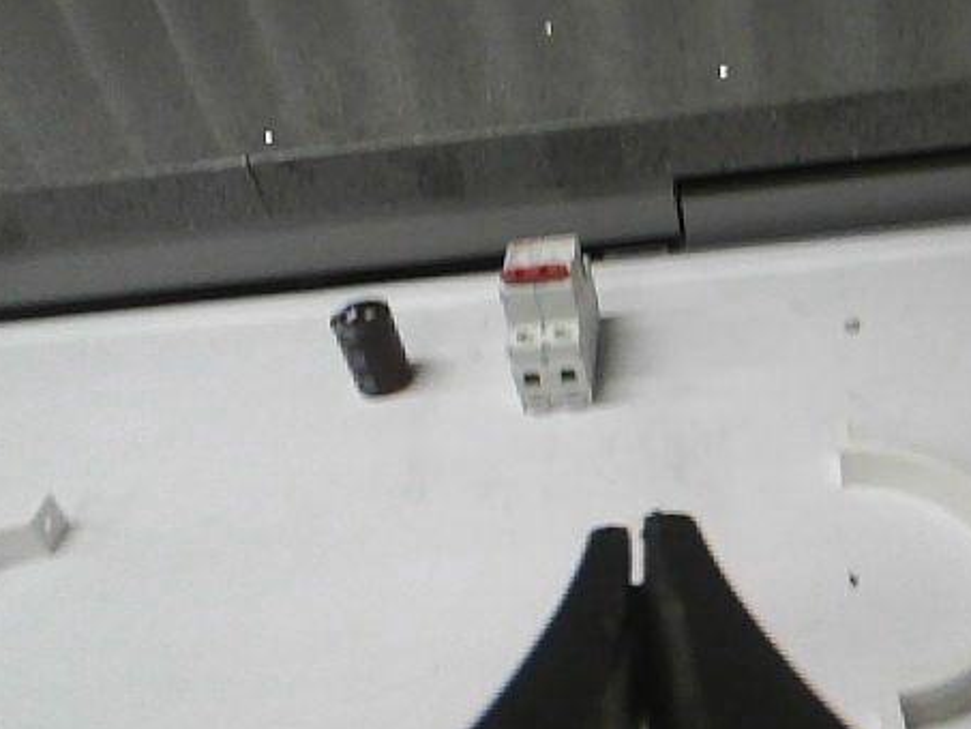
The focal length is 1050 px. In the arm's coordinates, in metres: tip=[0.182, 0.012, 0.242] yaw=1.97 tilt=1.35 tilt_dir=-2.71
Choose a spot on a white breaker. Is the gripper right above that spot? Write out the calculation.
White breaker: at (545, 275)
Where the gripper would land: below the image
Offset right in the image ≈ -0.067 m
Offset up in the image ≈ 0.337 m
Image right, in the arm's axes = (cos(yaw), sin(yaw)) = (cos(1.97), sin(1.97)) = (-0.389, 0.921)
Image up, in the arm's axes = (-sin(yaw), cos(yaw)) = (-0.921, -0.389)
Move = offset right × image right + offset up × image up = -0.067 × (-0.389, 0.921) + 0.337 × (-0.921, -0.389) = (-0.284, -0.193) m
Goal = tip + move = (0.182, 0.012) + (-0.284, -0.193) = (-0.102, -0.181) m
Distance to move = √((-0.284)² + (-0.193)²) = 0.343 m
Lined up (within 0.02 m)? 0.343 ≥ 0.02, so no
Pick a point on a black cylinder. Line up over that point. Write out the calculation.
Black cylinder: at (365, 326)
Where the gripper would land: below the image
Offset right in the image ≈ -0.163 m
Offset up in the image ≈ 0.351 m
Image right, in the arm's axes = (cos(yaw), sin(yaw)) = (cos(1.97), sin(1.97)) = (-0.389, 0.921)
Image up, in the arm's axes = (-sin(yaw), cos(yaw)) = (-0.921, -0.389)
Move = offset right × image right + offset up × image up = -0.163 × (-0.389, 0.921) + 0.351 × (-0.921, -0.389) = (-0.260, -0.287) m
Goal = tip + move = (0.182, 0.012) + (-0.260, -0.287) = (-0.078, -0.275) m
Distance to move = √((-0.260)² + (-0.287)²) = 0.387 m
Already lined up (within 0.02 m)? 0.387 ≥ 0.02, so no
